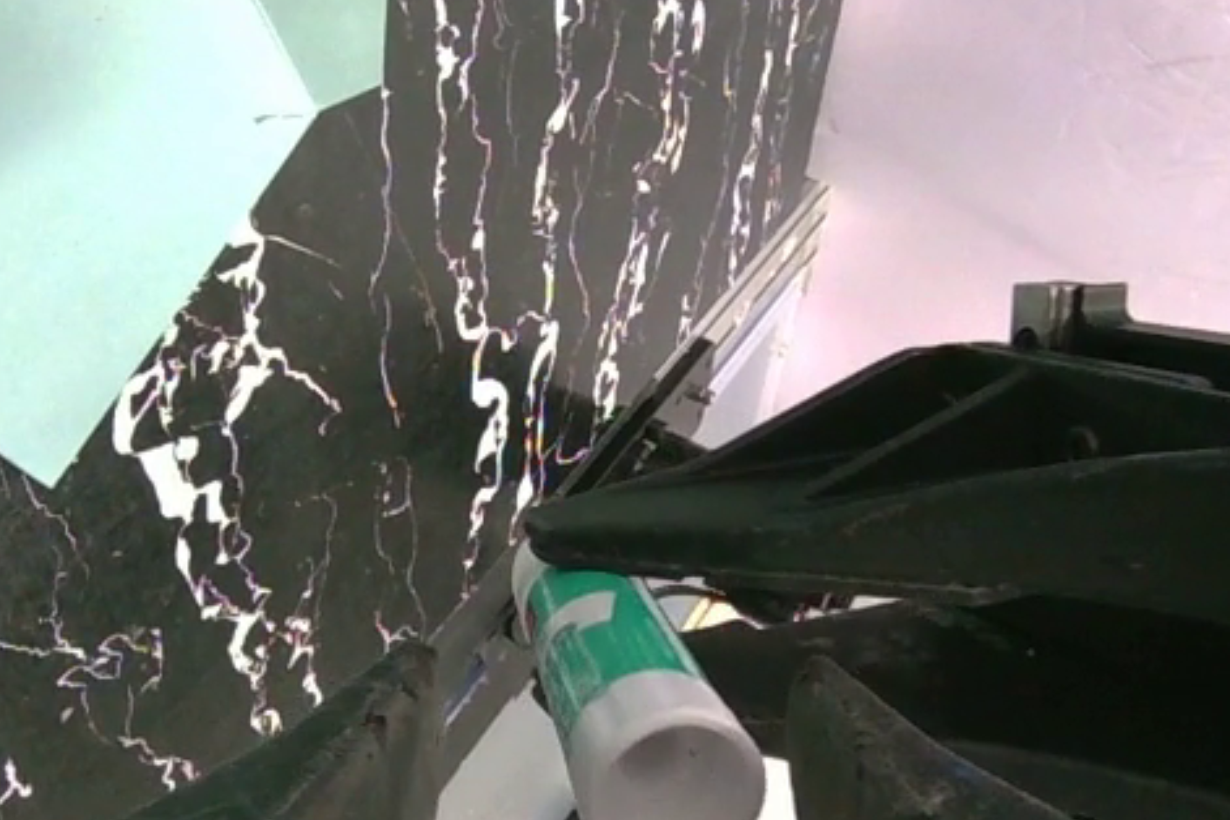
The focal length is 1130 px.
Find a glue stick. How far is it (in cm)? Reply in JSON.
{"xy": [659, 748], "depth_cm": 11.4}
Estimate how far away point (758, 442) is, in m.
0.178
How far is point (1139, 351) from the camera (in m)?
0.176
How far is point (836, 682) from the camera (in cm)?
12.2
